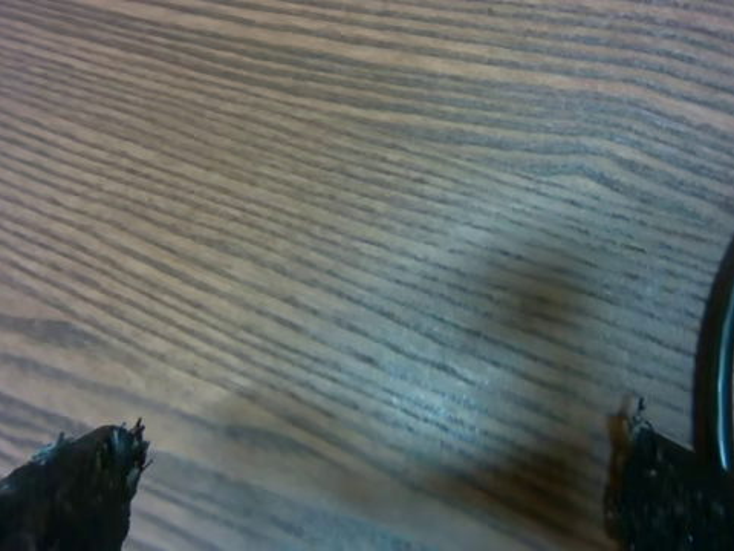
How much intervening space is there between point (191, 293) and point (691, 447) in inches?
4.84

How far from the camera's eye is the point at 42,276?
152 millimetres

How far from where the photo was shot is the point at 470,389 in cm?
11.1

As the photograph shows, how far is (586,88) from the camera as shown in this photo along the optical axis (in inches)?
4.39

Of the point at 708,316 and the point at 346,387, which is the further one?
the point at 346,387

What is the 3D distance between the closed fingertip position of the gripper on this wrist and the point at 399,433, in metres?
0.020

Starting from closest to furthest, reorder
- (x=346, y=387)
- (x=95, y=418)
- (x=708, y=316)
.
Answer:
(x=708, y=316) < (x=346, y=387) < (x=95, y=418)

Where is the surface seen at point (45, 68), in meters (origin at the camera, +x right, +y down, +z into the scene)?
(-0.104, -0.067, 0.164)

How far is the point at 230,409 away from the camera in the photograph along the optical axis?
0.420ft

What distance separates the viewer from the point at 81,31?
161 mm

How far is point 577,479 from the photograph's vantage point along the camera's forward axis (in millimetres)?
102

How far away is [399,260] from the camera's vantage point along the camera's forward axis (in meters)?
0.120

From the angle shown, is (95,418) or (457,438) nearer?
(457,438)

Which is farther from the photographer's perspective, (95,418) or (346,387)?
(95,418)

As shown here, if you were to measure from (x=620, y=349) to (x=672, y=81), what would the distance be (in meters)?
0.060

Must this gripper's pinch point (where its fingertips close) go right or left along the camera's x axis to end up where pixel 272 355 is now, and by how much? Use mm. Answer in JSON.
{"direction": "left", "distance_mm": 27}

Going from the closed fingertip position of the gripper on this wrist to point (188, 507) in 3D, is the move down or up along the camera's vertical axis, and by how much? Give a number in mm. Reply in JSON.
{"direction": "down", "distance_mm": 25}

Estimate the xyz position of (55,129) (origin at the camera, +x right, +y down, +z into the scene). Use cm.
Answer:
(-9.8, -4.6, 15.9)

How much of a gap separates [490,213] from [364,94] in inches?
1.80

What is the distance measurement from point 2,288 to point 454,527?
0.491 feet

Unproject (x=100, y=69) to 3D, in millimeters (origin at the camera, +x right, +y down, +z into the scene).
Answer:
(-83, -64, 156)

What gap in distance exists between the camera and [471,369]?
0.366 ft

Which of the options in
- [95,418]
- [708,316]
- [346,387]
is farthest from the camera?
[95,418]

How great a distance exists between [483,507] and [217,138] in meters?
0.116

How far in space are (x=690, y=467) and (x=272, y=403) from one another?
89 millimetres

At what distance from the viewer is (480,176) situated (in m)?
0.116

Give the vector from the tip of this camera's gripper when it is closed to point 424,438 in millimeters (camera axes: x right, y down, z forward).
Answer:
(10, 3, 18)
